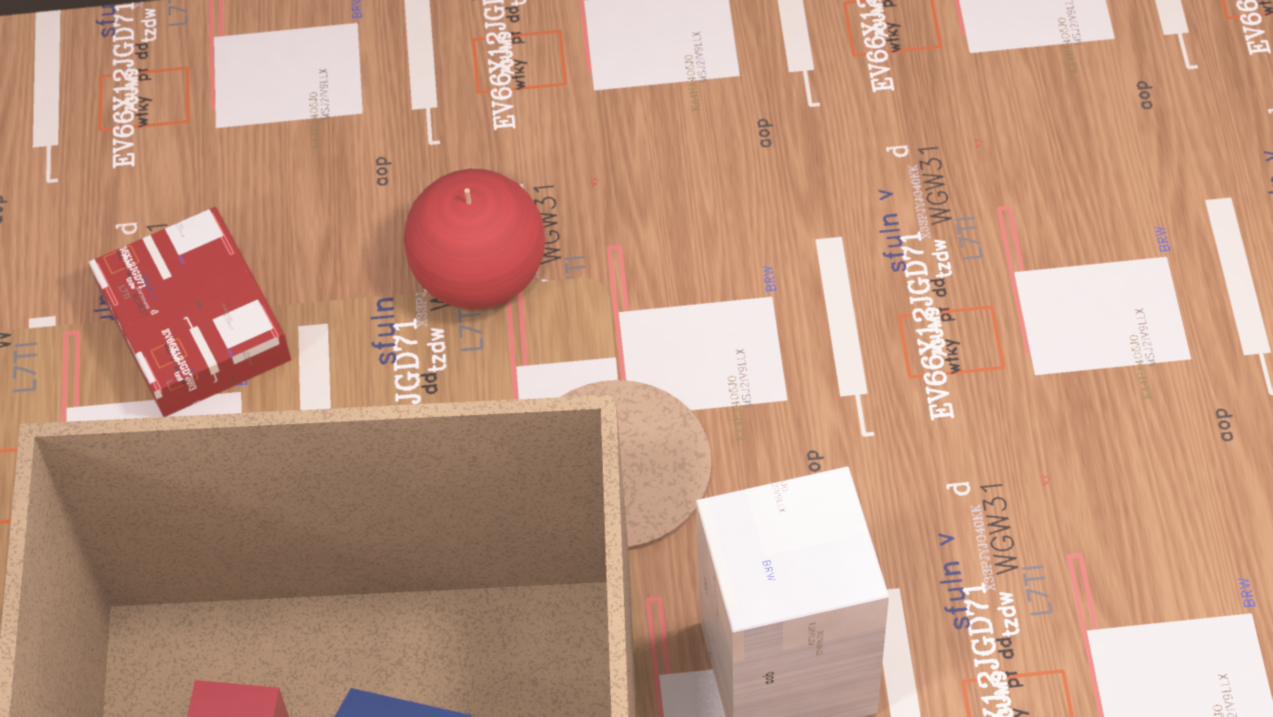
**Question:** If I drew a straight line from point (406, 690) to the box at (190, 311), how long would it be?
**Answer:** 0.2 m.

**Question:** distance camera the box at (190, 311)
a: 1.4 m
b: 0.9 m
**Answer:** a

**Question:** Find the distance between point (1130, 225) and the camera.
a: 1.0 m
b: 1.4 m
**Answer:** b

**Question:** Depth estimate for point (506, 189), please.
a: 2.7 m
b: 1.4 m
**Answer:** b

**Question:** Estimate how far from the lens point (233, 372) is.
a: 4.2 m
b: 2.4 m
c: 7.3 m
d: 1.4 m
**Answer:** d

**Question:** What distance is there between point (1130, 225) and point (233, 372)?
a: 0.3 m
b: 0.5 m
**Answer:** b

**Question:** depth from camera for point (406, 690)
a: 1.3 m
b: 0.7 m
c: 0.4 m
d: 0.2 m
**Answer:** a

